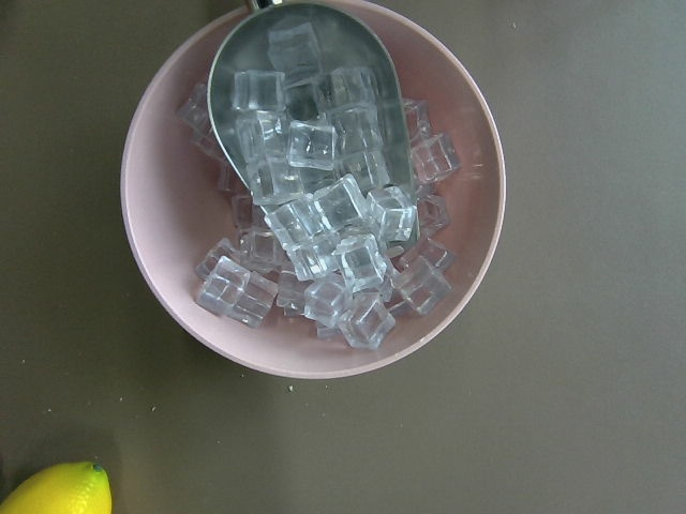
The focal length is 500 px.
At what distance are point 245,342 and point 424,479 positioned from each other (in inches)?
7.12

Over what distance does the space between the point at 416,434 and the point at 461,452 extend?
36 millimetres

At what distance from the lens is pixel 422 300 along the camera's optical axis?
283 mm

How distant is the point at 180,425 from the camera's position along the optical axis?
354mm

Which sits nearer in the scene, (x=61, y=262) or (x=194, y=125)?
(x=194, y=125)

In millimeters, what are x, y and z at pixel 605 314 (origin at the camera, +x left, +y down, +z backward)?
(-190, 43, -361)

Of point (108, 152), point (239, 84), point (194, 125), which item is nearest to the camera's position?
point (239, 84)

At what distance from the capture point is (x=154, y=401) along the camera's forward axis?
0.35m

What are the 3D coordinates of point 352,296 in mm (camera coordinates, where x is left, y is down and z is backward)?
(-4, 23, -277)

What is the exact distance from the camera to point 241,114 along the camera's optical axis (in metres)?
0.26

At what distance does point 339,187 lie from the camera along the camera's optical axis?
26.3 centimetres

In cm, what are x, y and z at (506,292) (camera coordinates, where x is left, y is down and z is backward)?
(-11.7, 2.7, -35.9)

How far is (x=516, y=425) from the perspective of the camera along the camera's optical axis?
36.1cm

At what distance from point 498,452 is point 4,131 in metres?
0.42

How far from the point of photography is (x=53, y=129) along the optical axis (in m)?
0.35

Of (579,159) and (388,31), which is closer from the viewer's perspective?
(388,31)

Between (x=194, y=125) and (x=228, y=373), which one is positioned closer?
(x=194, y=125)

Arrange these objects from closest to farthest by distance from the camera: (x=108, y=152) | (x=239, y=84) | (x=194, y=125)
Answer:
(x=239, y=84) → (x=194, y=125) → (x=108, y=152)

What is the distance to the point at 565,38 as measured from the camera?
1.171 ft

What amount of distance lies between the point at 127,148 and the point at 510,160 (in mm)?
254

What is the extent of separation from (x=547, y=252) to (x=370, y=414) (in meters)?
0.17

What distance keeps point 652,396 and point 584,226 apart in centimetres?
13.6

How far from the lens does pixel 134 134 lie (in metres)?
0.25
